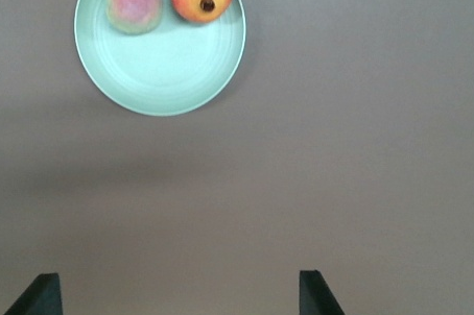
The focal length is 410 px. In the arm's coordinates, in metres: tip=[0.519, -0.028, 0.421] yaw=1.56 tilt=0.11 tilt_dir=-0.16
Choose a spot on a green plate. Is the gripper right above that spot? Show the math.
Green plate: at (166, 71)
Going straight down, the gripper lands at: (201, 107)
Error right in the image: about -0.047 m
Error up in the image: about 0.052 m
Image right, in the arm's axes = (cos(yaw), sin(yaw)) = (cos(1.56), sin(1.56)) = (0.011, 1.000)
Image up, in the arm's axes = (-sin(yaw), cos(yaw)) = (-1.000, 0.011)
Move = error right * image right + error up * image up = -0.047 * (0.011, 1.000) + 0.052 * (-1.000, 0.011) = (-0.053, -0.046) m
Target = tip + move = (0.519, -0.028) + (-0.053, -0.046) = (0.466, -0.074) m
Length of the move = sqrt((-0.053)^2 + (-0.046)^2) = 0.070 m
Lined up (within 0.02 m)? 0.070 >= 0.02, so no
